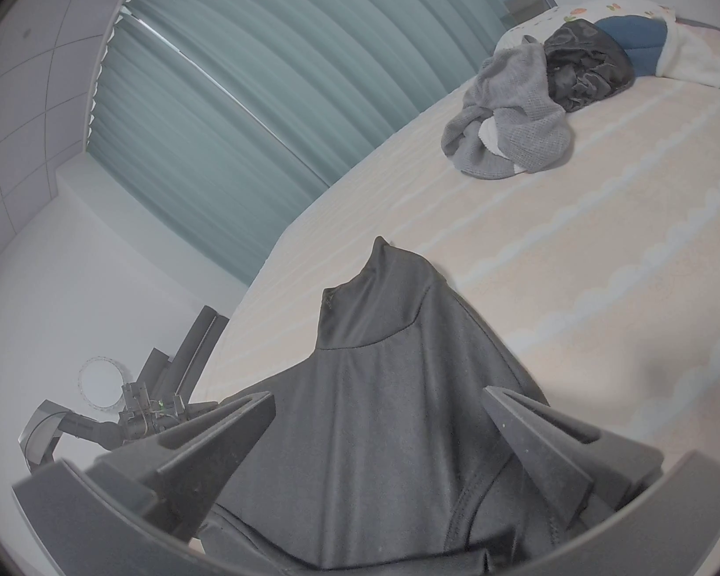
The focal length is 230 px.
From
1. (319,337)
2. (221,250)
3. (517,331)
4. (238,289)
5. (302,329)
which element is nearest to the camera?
(517,331)

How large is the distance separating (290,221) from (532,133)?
183.9cm

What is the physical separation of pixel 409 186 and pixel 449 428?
39.6cm

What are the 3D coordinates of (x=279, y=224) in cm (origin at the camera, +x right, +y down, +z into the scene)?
(-68.4, -53.5, 183.5)

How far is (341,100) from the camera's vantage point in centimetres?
110.3

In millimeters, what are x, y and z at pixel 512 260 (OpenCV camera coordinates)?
(125, -23, 164)

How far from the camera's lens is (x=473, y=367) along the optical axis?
0.137 m

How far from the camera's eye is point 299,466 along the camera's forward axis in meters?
0.190

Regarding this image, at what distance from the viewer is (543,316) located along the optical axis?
0.123 meters

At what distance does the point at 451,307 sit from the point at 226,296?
105.55 inches

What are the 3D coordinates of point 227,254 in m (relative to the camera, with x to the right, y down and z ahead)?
(-1.409, -0.342, 2.213)

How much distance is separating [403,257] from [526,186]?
0.506 ft

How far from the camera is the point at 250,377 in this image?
16.29 inches

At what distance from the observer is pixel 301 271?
1.869 feet

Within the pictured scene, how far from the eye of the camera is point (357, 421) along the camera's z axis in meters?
0.178

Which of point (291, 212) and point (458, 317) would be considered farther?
point (291, 212)

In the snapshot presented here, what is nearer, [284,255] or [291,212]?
[284,255]

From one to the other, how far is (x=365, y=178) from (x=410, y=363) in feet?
2.281

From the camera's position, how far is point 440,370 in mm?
149

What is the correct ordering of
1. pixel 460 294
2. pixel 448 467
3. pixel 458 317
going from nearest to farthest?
pixel 448 467 → pixel 458 317 → pixel 460 294

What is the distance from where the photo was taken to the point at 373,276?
291mm

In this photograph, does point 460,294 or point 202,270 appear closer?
point 460,294

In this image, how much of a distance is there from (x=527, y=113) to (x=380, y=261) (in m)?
0.244
